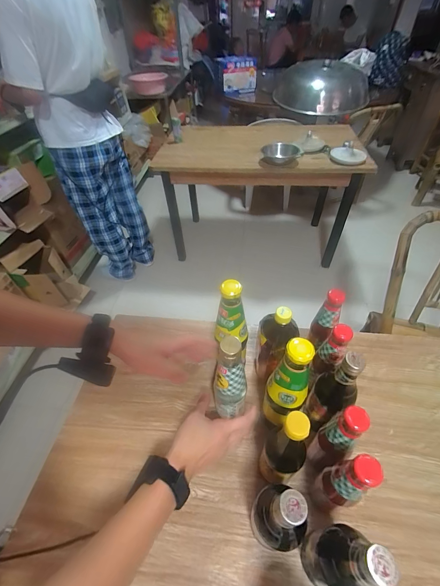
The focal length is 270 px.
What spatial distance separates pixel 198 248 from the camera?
253.4cm

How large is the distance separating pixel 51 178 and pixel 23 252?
1.644ft

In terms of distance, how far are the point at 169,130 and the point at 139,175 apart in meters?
0.479

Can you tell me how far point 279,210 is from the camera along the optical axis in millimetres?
2463

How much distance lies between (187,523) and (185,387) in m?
0.234

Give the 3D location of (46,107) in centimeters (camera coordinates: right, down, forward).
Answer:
(-69.5, -74.3, 106.2)

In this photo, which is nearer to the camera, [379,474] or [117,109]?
[379,474]

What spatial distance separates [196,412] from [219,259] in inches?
83.55

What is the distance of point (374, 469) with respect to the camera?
1.058 feet

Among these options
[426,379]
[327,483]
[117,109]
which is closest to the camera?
[327,483]

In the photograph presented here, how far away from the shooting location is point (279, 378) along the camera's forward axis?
0.426 m

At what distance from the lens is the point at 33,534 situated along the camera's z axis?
0.459 m

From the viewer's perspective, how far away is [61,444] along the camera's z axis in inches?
21.52

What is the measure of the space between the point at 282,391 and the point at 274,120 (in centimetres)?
189.5

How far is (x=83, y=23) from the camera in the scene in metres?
0.940

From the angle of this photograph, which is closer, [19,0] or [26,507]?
[26,507]

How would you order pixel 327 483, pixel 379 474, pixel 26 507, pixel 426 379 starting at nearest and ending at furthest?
1. pixel 379 474
2. pixel 327 483
3. pixel 26 507
4. pixel 426 379

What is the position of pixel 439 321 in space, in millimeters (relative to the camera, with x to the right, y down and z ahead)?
(861, 109, 1060)

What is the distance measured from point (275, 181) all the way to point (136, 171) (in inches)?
66.21

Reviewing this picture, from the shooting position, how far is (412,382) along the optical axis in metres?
0.604

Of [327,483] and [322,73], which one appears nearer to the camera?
[327,483]

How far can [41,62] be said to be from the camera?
908 mm

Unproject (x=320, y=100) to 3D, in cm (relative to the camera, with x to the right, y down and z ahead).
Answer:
(66.5, -128.8, 176.3)
